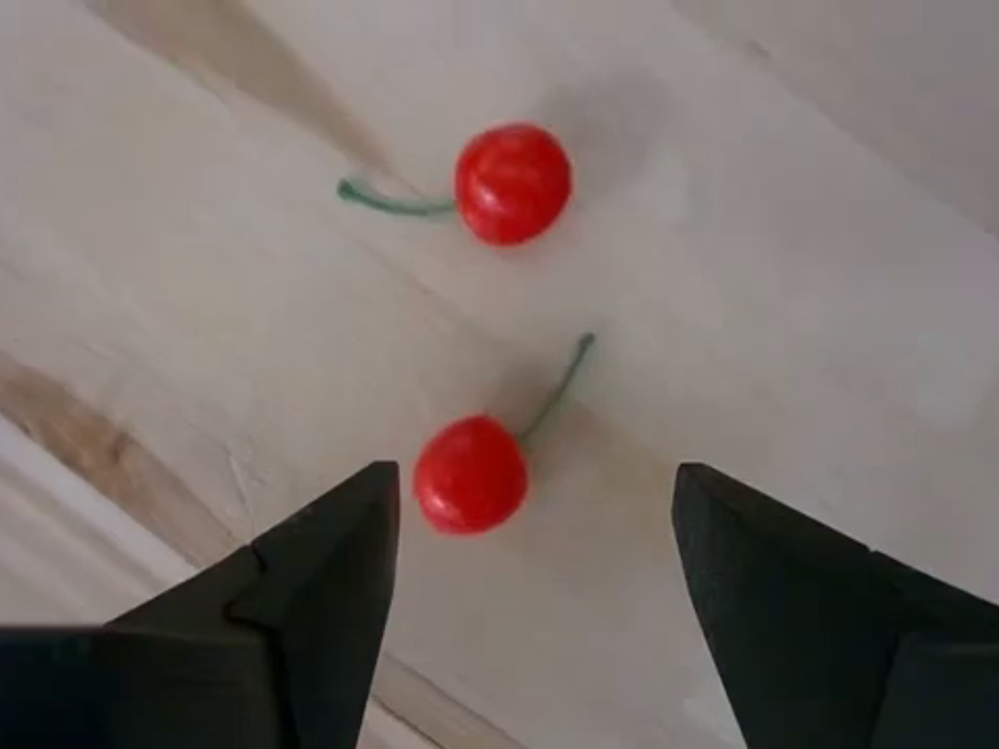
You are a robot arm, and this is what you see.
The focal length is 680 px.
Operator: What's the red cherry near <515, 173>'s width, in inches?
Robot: 0.9
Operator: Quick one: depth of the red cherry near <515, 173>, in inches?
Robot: 5.5
